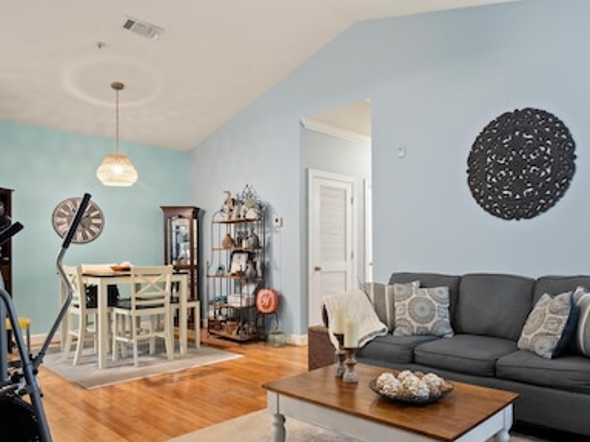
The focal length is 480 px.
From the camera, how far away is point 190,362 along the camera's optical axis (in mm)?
4824

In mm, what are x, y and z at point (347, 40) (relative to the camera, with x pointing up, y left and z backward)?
(1851, -569, -5107)

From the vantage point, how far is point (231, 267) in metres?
6.14

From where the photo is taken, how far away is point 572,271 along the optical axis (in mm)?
3284

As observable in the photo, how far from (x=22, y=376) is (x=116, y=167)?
3.63 m

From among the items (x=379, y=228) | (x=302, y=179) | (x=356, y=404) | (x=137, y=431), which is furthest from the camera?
(x=302, y=179)

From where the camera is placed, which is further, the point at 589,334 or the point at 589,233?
the point at 589,233

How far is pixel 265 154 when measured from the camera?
6.08 meters

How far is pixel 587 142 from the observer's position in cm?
327

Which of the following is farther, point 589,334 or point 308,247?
point 308,247

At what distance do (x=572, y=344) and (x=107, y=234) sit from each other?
5.85 metres

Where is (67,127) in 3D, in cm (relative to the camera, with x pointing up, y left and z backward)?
(111, 269, -646)

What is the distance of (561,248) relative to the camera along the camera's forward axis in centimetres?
335

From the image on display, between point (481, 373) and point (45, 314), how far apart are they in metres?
5.35

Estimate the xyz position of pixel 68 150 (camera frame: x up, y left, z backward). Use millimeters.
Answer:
(848, 2731, -6563)

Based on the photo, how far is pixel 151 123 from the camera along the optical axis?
21.7 feet

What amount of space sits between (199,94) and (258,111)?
0.70m

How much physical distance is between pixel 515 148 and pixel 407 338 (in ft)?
5.59

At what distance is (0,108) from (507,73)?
5.25m

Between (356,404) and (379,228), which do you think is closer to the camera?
(356,404)

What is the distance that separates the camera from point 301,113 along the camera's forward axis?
18.3 feet

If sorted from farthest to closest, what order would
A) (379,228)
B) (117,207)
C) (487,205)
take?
1. (117,207)
2. (379,228)
3. (487,205)

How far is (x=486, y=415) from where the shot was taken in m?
1.94
